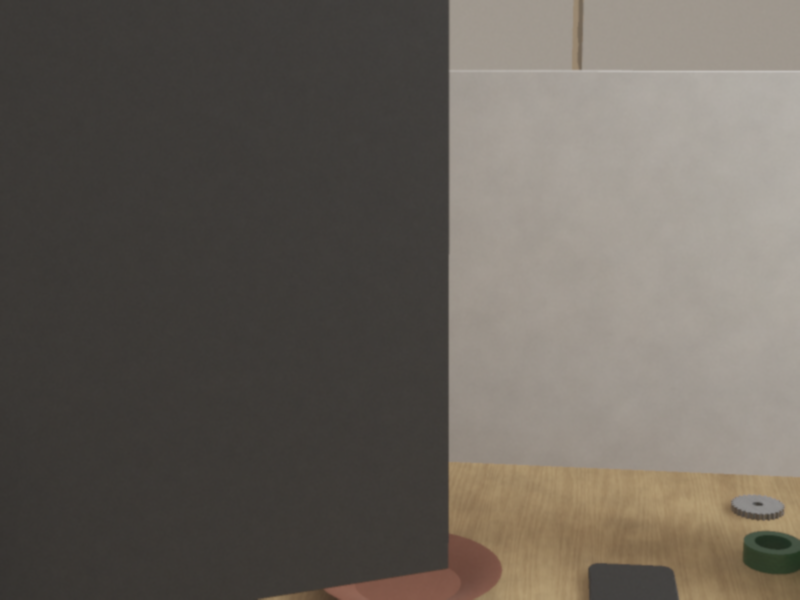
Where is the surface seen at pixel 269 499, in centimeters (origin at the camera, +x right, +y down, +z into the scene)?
(-7.5, 11.5, 75.6)

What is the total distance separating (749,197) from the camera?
1579 millimetres

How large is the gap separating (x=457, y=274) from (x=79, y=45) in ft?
3.342

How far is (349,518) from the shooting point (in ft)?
2.545

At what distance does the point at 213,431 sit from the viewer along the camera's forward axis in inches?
28.94

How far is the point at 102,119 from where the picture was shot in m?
0.678

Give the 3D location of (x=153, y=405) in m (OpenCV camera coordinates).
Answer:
(-0.135, 0.058, 0.720)

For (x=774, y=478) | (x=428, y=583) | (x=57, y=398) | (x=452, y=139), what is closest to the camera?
(x=57, y=398)

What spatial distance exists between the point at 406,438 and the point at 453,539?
41.9cm

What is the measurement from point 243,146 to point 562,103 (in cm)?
93.5

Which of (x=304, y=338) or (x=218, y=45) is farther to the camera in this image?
(x=304, y=338)

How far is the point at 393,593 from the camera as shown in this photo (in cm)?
109.5

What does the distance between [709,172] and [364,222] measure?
0.934 m

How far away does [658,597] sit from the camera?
42.35 inches

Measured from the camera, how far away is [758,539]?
1.168 metres

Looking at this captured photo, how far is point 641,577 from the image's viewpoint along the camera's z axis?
1112 millimetres

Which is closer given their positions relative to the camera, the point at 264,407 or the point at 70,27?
the point at 70,27

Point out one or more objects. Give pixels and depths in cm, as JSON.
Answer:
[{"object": "gear", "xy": [757, 507], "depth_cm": 126.2}]
